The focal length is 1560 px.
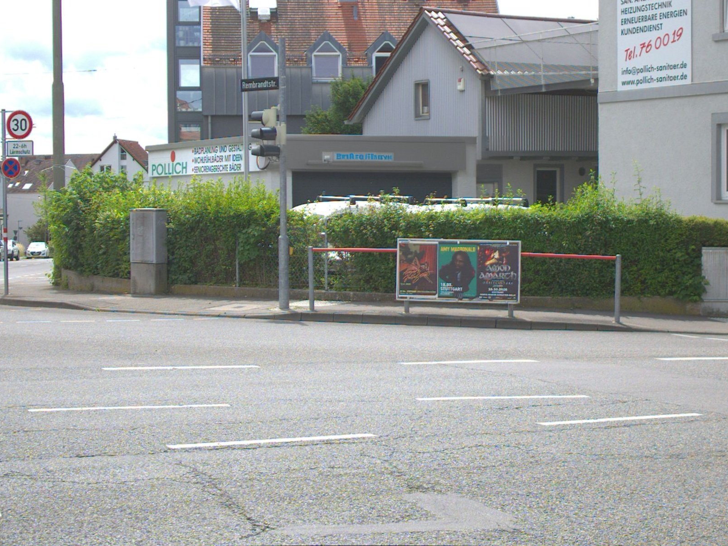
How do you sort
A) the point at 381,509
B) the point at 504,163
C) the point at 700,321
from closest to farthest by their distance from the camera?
the point at 381,509 < the point at 700,321 < the point at 504,163

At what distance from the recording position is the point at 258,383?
1327 cm

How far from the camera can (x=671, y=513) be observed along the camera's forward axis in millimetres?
8355

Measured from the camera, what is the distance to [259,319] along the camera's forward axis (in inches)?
922

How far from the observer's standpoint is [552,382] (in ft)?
45.4

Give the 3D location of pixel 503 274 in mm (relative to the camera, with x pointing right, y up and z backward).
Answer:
(2064, -18, -23100)

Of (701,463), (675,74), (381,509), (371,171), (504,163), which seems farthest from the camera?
(504,163)

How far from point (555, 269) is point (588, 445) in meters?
14.4

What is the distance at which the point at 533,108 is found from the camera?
123 ft

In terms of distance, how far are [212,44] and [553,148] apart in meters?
29.9

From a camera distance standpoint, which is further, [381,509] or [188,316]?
[188,316]

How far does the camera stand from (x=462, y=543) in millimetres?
7379

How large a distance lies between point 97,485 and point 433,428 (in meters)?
3.07

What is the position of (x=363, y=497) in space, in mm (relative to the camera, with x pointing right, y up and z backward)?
(-2, -1197, -8377)

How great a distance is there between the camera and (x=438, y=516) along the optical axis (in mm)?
8100

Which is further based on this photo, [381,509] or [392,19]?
[392,19]

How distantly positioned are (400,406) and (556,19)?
2959cm

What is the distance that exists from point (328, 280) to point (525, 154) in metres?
12.3

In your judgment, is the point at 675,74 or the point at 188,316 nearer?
the point at 188,316

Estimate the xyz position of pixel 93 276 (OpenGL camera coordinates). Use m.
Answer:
(-5.62, -0.08, -32.34)

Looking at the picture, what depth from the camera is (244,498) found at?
8.19m

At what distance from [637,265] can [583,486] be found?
52.0 feet

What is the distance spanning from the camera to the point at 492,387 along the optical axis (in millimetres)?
13557
